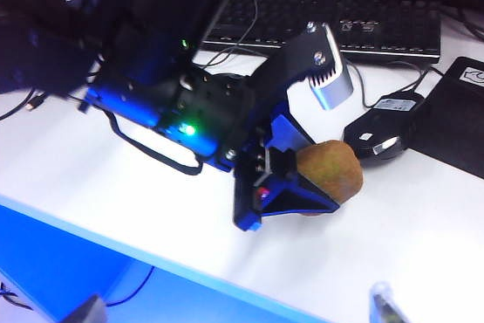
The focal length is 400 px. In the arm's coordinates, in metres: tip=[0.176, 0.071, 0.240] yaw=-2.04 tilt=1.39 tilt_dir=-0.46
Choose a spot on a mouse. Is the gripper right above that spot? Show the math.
Mouse: at (383, 124)
Going straight down, the gripper lands: below the picture
Gap right in the picture ~ 0.108 m
Gap up in the picture ~ 0.283 m
Picture right, in the arm's axes = (cos(yaw), sin(yaw)) = (cos(-2.04), sin(-2.04)) = (-0.452, -0.892)
Picture up, in the arm's axes = (-sin(yaw), cos(yaw)) = (0.892, -0.452)
Move = gap right * picture right + gap up * picture up = 0.108 * (-0.452, -0.892) + 0.283 * (0.892, -0.452) = (0.204, -0.224) m
New position = tip + move = (0.176, 0.071) + (0.204, -0.224) = (0.380, -0.153) m
Distance to move = sqrt(0.204**2 + (-0.224)**2) = 0.303 m
Lined up (within 0.02 m)? 0.303 >= 0.02, so no
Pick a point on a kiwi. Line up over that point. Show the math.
Kiwi: at (336, 168)
Going straight down, the gripper lands: below the picture
Gap right in the picture ~ 0.048 m
Gap up in the picture ~ 0.186 m
Picture right, in the arm's axes = (cos(yaw), sin(yaw)) = (cos(-2.04), sin(-2.04)) = (-0.452, -0.892)
Picture up, in the arm's axes = (-sin(yaw), cos(yaw)) = (0.892, -0.452)
Move = gap right * picture right + gap up * picture up = 0.048 * (-0.452, -0.892) + 0.186 * (0.892, -0.452) = (0.144, -0.127) m
New position = tip + move = (0.176, 0.071) + (0.144, -0.127) = (0.320, -0.056) m
Distance to move = sqrt(0.144**2 + (-0.127)**2) = 0.192 m
Lined up before moving (within 0.02 m)? 0.192 >= 0.02, so no
